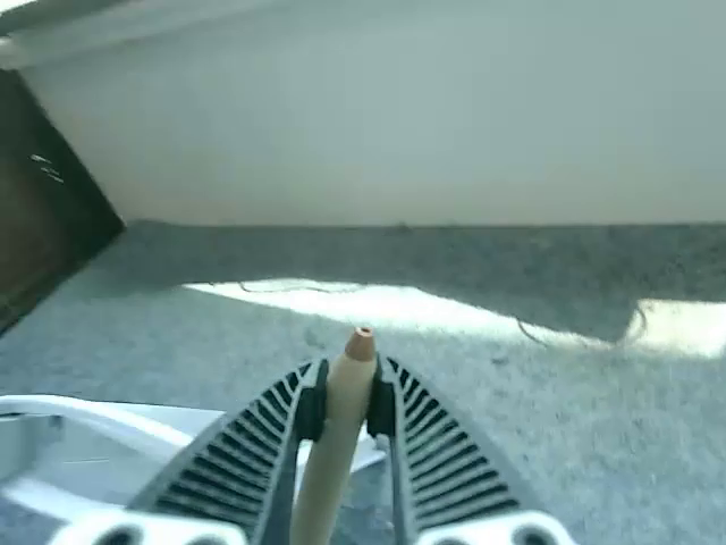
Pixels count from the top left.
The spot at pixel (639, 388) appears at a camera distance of 0.341 m.
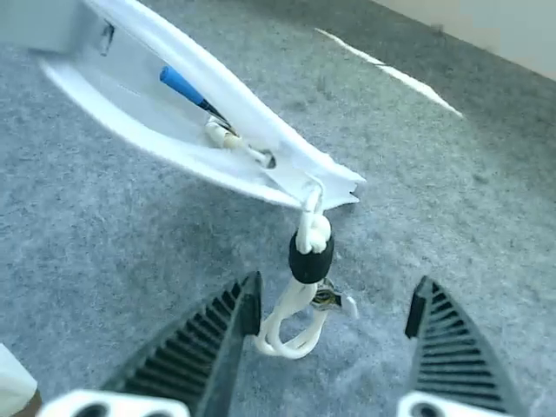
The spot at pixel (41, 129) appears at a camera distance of 0.350 m.
